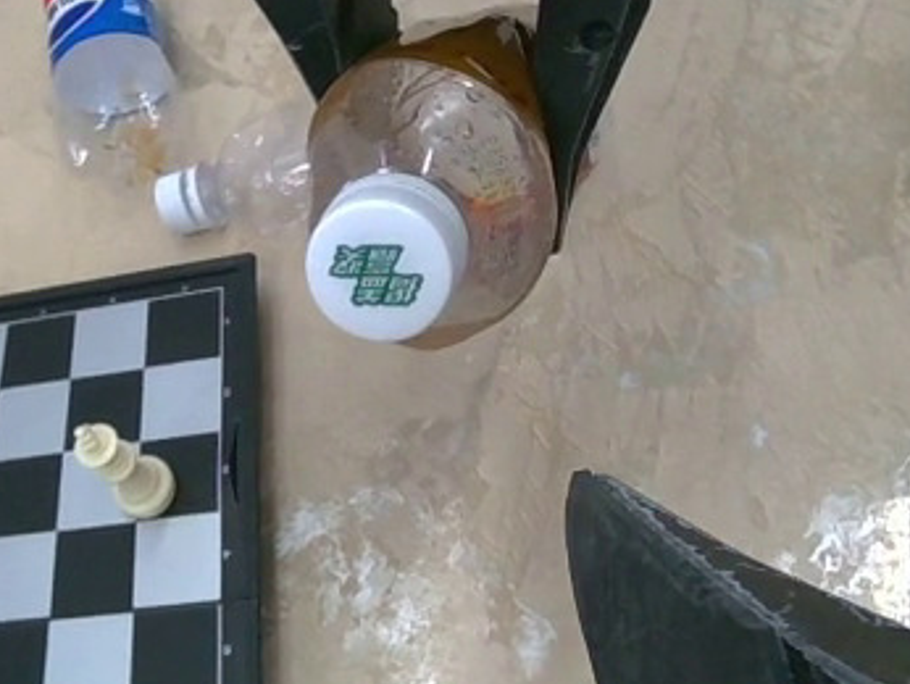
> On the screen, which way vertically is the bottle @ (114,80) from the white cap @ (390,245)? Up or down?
up
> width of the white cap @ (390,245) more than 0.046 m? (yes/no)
no
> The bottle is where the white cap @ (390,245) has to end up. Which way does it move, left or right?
left
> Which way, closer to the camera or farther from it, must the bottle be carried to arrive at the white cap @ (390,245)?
closer
